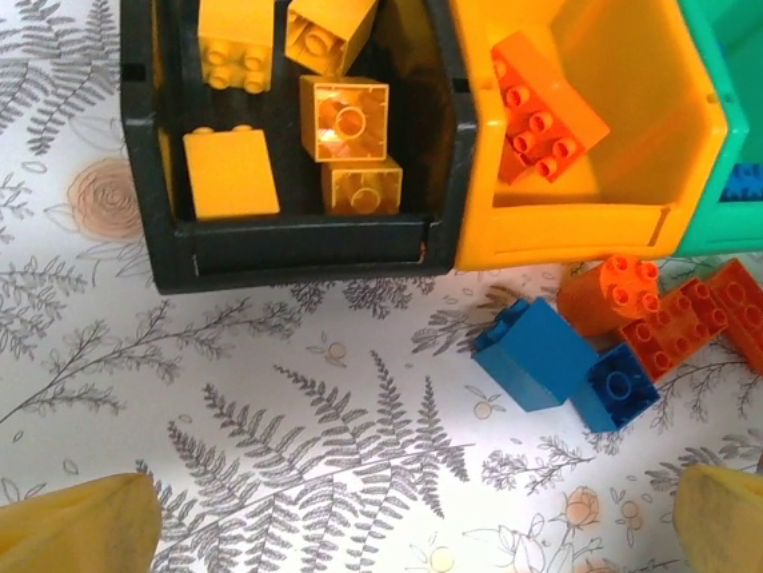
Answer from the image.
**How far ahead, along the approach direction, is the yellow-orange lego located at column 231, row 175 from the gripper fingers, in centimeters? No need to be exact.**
That'd be 14 centimeters.

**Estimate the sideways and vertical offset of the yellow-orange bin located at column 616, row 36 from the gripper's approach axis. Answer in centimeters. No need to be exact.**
In gripper coordinates, pointing the fingers straight at the yellow-orange bin located at column 616, row 36 calls for a shift of 11 centimeters to the right and 8 centimeters up.

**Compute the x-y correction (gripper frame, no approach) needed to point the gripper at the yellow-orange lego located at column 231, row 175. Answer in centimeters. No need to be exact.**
Shift 7 centimeters to the left and 3 centimeters up.

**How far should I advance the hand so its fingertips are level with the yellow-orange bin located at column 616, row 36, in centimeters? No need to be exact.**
Approx. 24 centimeters.

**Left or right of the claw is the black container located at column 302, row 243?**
Left!

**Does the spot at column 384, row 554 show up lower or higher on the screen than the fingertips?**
In the shot, the spot at column 384, row 554 appears lower than the fingertips.

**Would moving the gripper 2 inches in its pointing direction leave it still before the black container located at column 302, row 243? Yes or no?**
Yes.

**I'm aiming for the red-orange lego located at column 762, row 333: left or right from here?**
It's right for the red-orange lego located at column 762, row 333.

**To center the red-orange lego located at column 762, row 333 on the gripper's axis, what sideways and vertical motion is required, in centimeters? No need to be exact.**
In the gripper's frame, pointing the fingers straight at the red-orange lego located at column 762, row 333 calls for a shift of 20 centimeters to the right and 7 centimeters down.

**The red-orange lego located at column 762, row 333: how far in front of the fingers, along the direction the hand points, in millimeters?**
About 184 millimeters.

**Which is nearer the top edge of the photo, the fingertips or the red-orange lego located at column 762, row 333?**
The red-orange lego located at column 762, row 333 is closer to the top edge than the fingertips.

